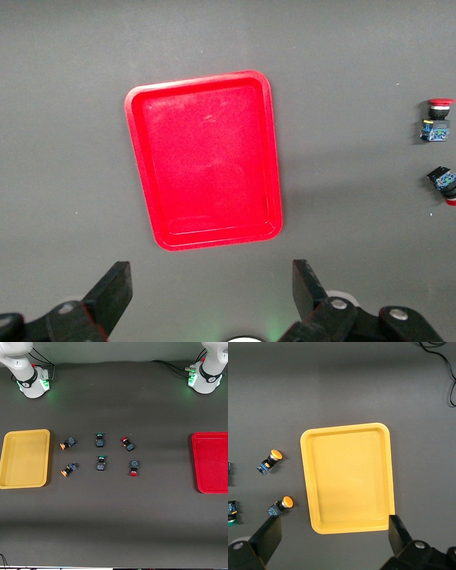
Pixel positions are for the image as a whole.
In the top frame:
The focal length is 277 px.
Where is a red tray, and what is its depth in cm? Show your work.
Location: (204, 153)
Edges: (194, 78), (218, 245)
Apparent size = √((218 − 194)² + (245 − 78)²) = 169 px
Real size ≈ 33.9 cm
Depth = focal length × real size ÷ apparent size = 277 × 33.9 ÷ 169 = 55.6 cm
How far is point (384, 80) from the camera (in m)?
0.513
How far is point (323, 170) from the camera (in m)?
0.558
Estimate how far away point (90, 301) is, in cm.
11.5
